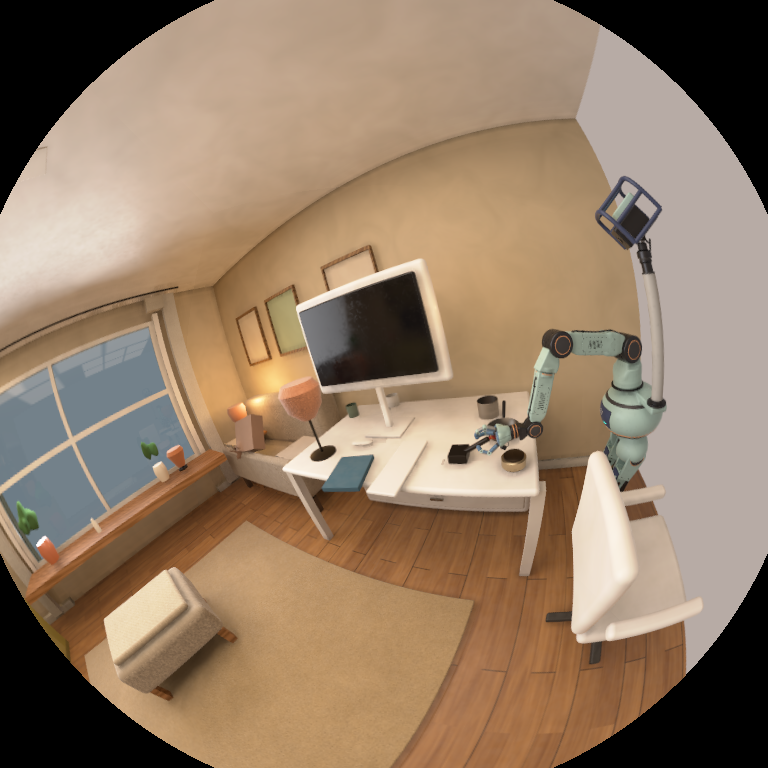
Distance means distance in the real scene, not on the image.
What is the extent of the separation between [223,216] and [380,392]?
190.4cm

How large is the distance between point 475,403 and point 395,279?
38.43 inches

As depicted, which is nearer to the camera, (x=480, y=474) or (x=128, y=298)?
(x=480, y=474)

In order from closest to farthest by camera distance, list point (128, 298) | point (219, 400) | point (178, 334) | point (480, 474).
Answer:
point (480, 474), point (128, 298), point (178, 334), point (219, 400)

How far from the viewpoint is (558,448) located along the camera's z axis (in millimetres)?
1660

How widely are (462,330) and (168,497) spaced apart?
3.03m

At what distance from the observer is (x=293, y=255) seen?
6.964 feet

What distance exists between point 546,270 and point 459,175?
2.921ft

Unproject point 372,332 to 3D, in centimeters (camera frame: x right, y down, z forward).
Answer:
(-6.4, -28.7, 138.9)

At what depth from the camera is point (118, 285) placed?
1342 mm

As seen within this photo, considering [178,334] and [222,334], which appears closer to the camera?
[178,334]

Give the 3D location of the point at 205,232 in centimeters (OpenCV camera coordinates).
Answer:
(-154.3, -130.9, 152.3)

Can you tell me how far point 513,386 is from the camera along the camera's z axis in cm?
169.0

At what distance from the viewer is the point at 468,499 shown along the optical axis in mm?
1577

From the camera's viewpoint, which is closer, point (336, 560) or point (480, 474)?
point (480, 474)

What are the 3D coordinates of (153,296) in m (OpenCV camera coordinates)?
(-2.678, -1.017, 1.943)

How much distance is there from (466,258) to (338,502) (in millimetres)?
2286

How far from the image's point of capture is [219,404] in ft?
9.71

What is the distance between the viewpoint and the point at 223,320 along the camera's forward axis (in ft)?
9.90

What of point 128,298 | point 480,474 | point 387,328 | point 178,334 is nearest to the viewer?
point 480,474

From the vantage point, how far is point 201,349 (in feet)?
9.09

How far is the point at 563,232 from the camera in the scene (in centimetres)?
114.3

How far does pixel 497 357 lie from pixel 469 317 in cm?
34.8
